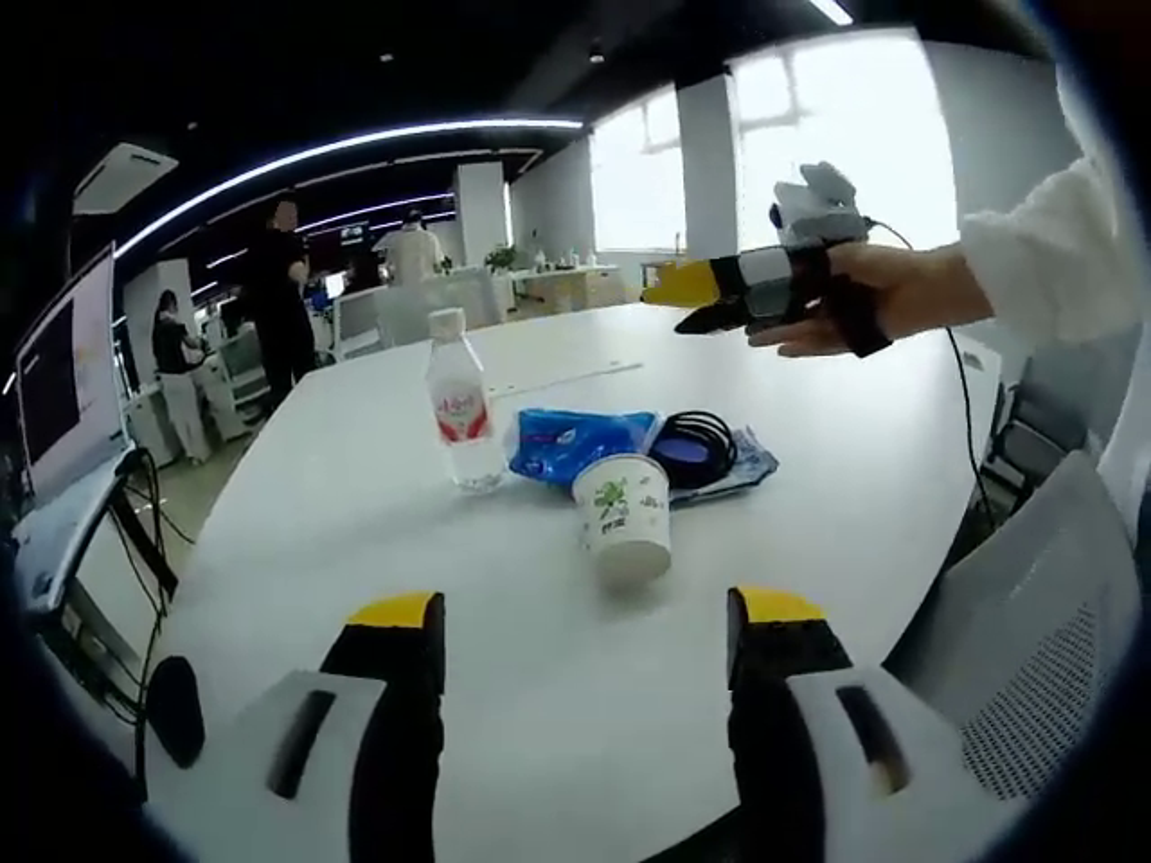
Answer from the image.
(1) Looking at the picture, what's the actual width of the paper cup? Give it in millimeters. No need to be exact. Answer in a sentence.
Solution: The physical width of the paper cup comes out to 61 millimetres.
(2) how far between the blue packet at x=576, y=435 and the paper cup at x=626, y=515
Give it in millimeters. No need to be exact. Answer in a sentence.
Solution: distance from the blue packet to the paper cup is roughly 128 millimetres
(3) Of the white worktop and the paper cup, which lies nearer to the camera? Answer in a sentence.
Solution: Of the white worktop and the paper cup, nearest the camera position is the paper cup.
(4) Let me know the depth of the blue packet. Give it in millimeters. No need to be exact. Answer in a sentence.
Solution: The distance between the camera and the blue packet comes out to 352 millimetres.
